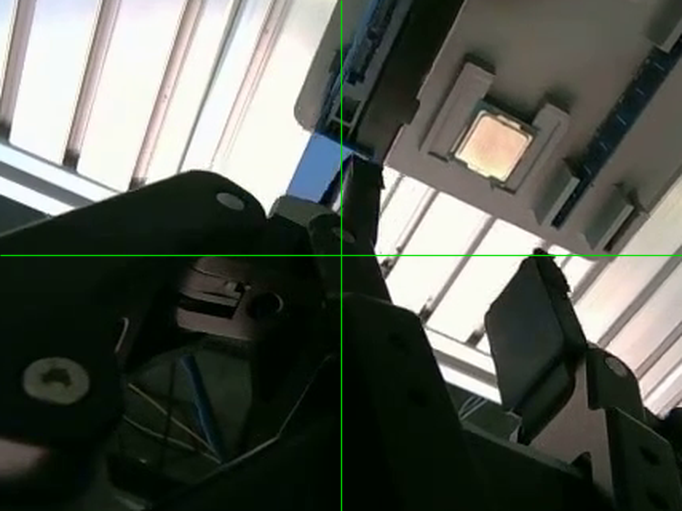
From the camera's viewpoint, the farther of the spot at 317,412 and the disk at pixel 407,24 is the disk at pixel 407,24.
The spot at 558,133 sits 33 centimeters from the camera.
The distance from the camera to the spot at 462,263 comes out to 40 centimeters.
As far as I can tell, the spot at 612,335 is 42 centimeters from the camera.
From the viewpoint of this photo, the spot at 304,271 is 11 centimeters away.
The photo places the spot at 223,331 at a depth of 11 centimeters.
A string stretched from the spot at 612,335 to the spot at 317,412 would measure 38 centimeters.
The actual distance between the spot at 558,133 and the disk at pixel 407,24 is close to 18 centimeters.
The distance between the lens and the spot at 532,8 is 31 centimeters.
